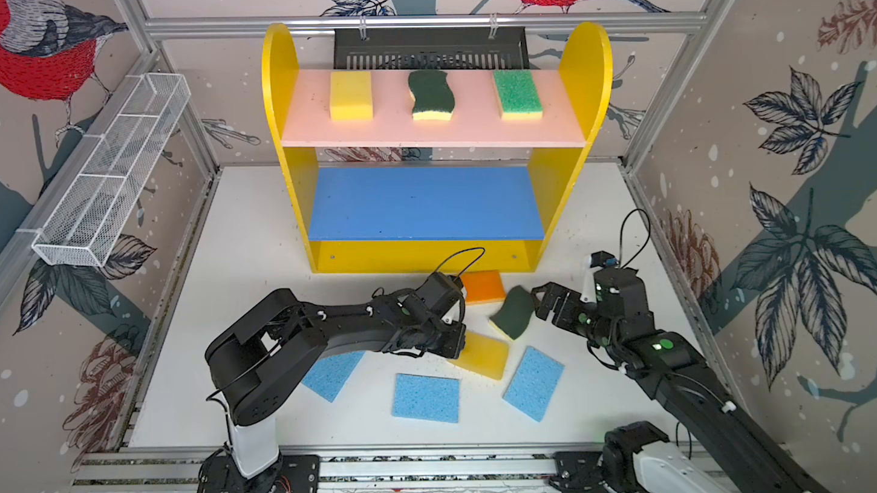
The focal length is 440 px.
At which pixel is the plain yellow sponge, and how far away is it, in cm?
(351, 94), 73.5 cm
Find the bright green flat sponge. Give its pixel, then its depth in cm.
(516, 91), 75.2 cm
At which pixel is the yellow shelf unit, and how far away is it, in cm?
(348, 219), 93.2 cm
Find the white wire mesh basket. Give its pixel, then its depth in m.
(89, 216), 0.726 m
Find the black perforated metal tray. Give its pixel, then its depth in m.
(453, 49), 1.086 m
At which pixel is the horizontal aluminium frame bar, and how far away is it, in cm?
(150, 22), 93.5 cm
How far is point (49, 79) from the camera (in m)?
0.72
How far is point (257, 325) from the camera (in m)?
0.50
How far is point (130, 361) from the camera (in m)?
0.91
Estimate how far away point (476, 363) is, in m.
0.87
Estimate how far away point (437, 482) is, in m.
0.75
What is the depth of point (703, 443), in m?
0.51
